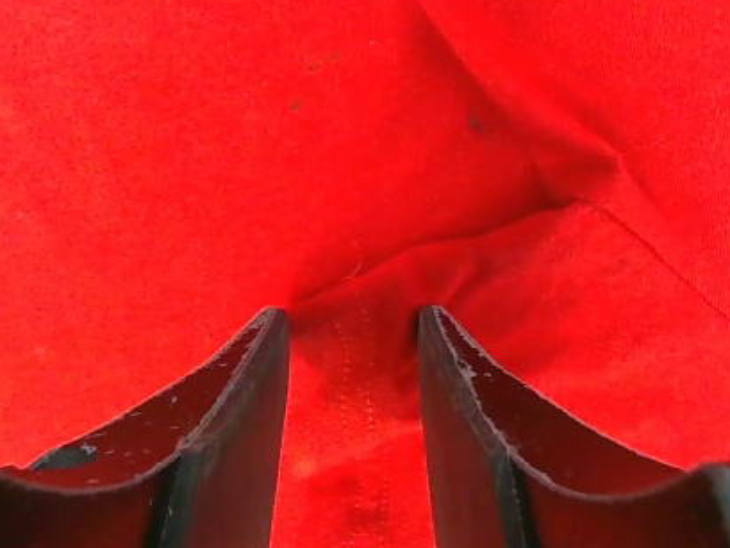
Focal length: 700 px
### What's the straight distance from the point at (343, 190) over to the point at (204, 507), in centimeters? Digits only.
8.4

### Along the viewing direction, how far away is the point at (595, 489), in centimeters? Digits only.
6.5

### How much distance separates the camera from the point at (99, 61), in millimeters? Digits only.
131

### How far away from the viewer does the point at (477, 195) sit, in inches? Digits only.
5.7

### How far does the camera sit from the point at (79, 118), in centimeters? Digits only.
13.6

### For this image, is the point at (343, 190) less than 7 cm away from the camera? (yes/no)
no

